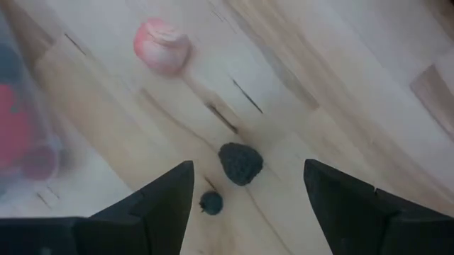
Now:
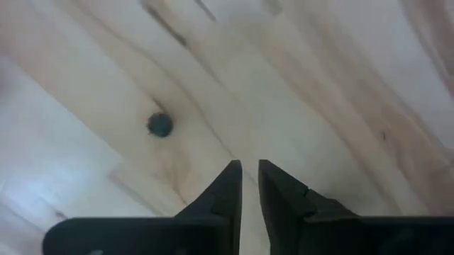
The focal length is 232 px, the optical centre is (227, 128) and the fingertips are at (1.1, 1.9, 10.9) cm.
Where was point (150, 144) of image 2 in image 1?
[202, 221]
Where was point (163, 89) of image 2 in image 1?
[213, 168]
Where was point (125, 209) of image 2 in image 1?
out of view
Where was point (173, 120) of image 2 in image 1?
[223, 198]
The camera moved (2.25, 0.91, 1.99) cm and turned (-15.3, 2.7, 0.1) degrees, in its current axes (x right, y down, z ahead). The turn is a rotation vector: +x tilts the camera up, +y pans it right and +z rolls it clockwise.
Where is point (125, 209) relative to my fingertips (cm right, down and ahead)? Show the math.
In image 1: out of view, so can't triangulate
Estimated depth ≈ 16.6 cm
Right of the camera = (x − centre x) × depth ÷ focal length = (125 − 227) × 16.6 ÷ 232 = -7.3 cm
Down from the camera = (y − centre y) × depth ÷ focal length = (209 − 128) × 16.6 ÷ 232 = 5.8 cm
Offset = (right, down, depth) − fingertips = (-7.3, 5.8, 16.6) − (1.1, 1.9, 10.9) = (-8.4, 3.9, 5.7) cm
Between the fingers? no
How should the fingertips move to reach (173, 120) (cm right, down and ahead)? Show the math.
In image 1: (223, 198)
Lens distortion: small
With the camera's turn undone = (223, 198) rotated by (15.3, -2.7, -0.1) degrees = (212, 134)
Parallax in x = 212 − 173 = 39 px
Pixels from centre = 212 − 227 = -15 px
Depth = (focal length × move right − pixels from centre × move ahead) ÷ parallax = (232 × 2.25 − (-15) × 1.99) ÷ 39 = (522 − (-29.85)) ÷ 39 = 551.85 ÷ 39 = 14.2 cm
Right of the camera = (x − centre x) × depth ÷ focal length = (173 − 227) × 14.2 ÷ 232 = -3.3 cm
Down from the camera = (y − centre y) × depth ÷ focal length = (120 − 128) × 14.2 ÷ 232 = -0.5 cm
Offset = (right, down, depth) − fingertips = (-3.3, -0.5, 14.2) − (1.1, 1.9, 10.9) = (-4.4, -2.4, 3.3) cm
Between the fingers? no
